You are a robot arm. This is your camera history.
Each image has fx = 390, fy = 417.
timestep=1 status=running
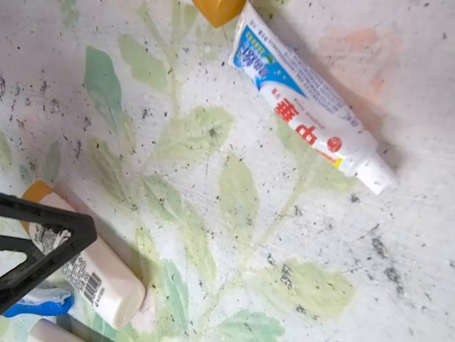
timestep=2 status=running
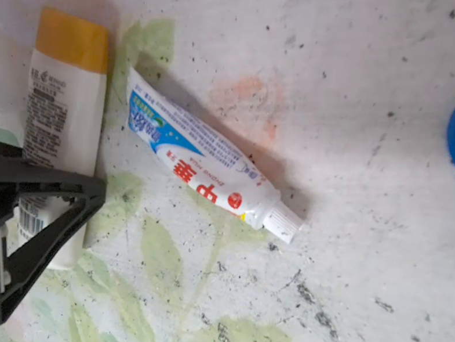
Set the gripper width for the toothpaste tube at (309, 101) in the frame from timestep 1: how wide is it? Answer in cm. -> 2.6
